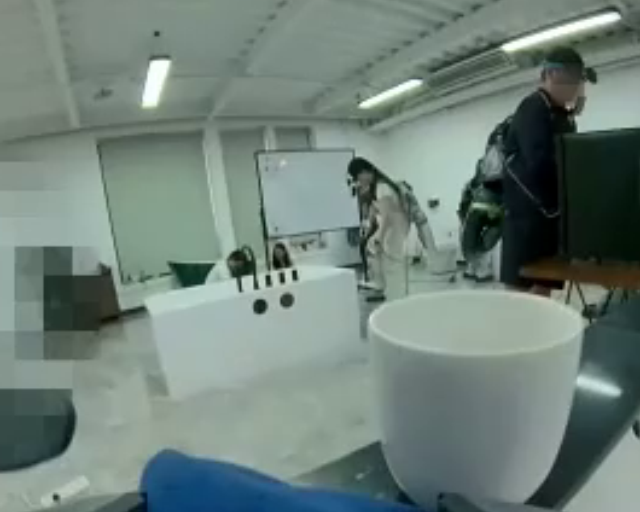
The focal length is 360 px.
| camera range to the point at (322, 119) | 571cm |
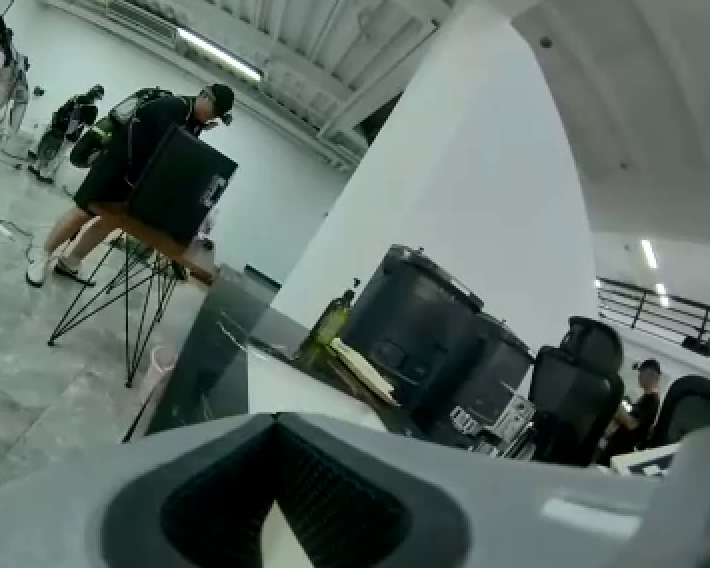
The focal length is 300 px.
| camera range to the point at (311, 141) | 434cm |
